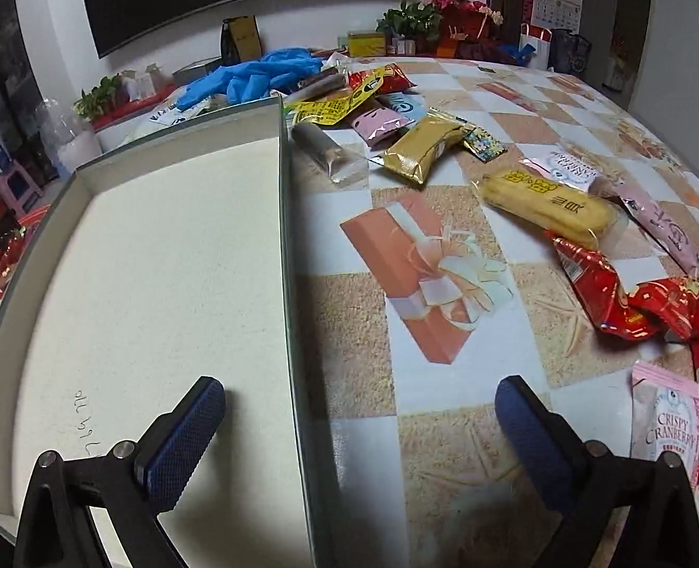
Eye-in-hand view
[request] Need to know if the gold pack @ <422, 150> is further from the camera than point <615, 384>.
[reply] Yes.
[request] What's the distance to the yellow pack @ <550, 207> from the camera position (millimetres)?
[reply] 139 mm.
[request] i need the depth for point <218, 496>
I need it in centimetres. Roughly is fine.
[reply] 9 cm.
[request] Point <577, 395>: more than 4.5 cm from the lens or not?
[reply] Yes.
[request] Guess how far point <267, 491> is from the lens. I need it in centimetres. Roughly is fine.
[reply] 9 cm.
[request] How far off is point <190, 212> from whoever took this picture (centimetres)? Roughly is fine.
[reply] 19 cm.
